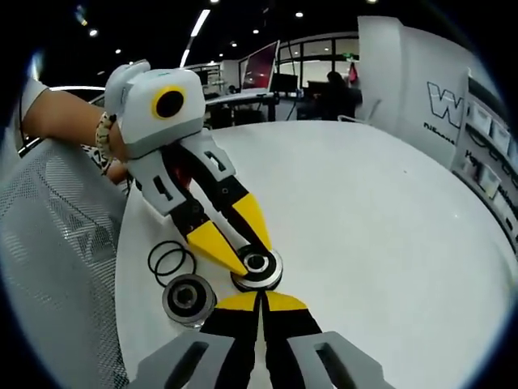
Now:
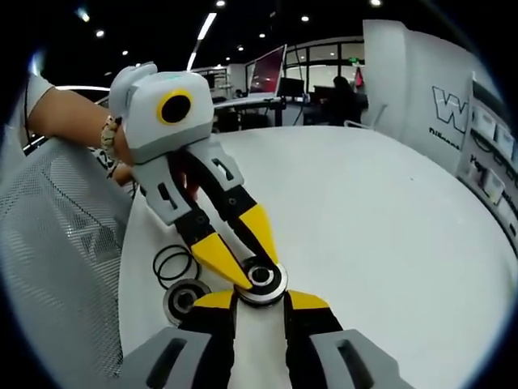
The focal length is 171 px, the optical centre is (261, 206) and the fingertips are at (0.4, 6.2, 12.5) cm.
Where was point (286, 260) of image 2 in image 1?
[280, 246]
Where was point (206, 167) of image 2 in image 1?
[199, 159]
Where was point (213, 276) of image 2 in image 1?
[209, 269]
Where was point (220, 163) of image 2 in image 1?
[212, 155]
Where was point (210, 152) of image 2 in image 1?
[202, 145]
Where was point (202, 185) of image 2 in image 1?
[195, 177]
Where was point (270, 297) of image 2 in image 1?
[265, 283]
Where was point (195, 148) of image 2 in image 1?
[188, 142]
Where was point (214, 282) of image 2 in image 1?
[210, 275]
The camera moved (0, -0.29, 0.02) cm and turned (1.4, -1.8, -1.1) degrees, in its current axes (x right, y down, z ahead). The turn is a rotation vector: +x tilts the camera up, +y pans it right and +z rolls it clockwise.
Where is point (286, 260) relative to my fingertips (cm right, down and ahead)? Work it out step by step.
Same point in image 1: (280, 246)
Lens distortion: small
With the camera's turn undone = (280, 246) rotated by (-1.4, 1.8, 1.1) degrees = (285, 251)
Shift in y = 251 − 260 = -9 px, too small to triangulate
Depth ≈ 15.5 cm
Right of the camera ≈ 2.4 cm
Down from the camera ≈ 5.1 cm
From the fingertips = (right, down, depth) − fingertips = (2.4, 5.1, 15.5) − (0.4, 6.2, 12.5) = (2.0, -1.1, 3.0) cm
Between the fingers? no
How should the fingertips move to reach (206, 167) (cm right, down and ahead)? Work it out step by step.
Same point in image 1: (199, 159)
Lens distortion: small
With the camera's turn undone = (199, 159) rotated by (-1.4, 1.8, 1.1) degrees = (206, 163)
Shift in y = 163 − 167 = -4 px, too small to triangulate
Depth ≈ 13.4 cm
Right of the camera ≈ -4.5 cm
Down from the camera ≈ -3.2 cm
From the fingertips = (right, down, depth) − fingertips = (-4.5, -3.2, 13.4) − (0.4, 6.2, 12.5) = (-4.9, -9.4, 0.9) cm
Between the fingers? no
